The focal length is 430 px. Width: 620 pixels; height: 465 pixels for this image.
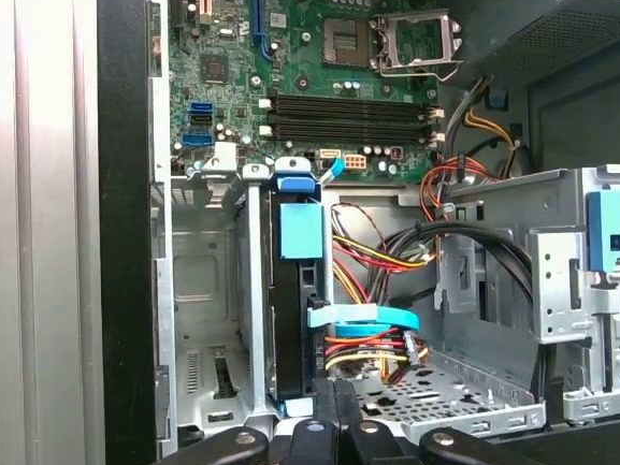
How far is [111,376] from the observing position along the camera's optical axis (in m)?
0.16

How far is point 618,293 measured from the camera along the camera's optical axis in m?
0.24

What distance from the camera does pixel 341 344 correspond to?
205mm

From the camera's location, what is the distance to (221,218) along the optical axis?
0.34 m

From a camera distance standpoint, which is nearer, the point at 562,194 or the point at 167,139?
the point at 167,139

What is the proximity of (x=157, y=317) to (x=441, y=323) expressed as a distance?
28.7 cm

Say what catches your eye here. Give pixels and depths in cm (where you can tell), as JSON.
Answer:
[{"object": "disk", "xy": [291, 314], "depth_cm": 20.3}, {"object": "light blue flat cable", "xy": [361, 319]}]

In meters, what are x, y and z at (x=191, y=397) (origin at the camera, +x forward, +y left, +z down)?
(0.220, 0.062, 0.086)

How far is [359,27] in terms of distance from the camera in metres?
0.36

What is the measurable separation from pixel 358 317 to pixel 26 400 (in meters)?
0.27

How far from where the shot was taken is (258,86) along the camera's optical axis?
1.103ft

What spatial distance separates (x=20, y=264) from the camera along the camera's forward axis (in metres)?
0.31

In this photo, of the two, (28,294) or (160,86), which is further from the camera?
(28,294)

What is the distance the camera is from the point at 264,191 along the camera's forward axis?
0.20 meters

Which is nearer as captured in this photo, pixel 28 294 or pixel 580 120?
pixel 28 294

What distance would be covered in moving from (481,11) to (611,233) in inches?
7.96

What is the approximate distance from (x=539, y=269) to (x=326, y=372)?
128 millimetres

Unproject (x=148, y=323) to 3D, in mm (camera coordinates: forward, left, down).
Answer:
(166, 63, 36)
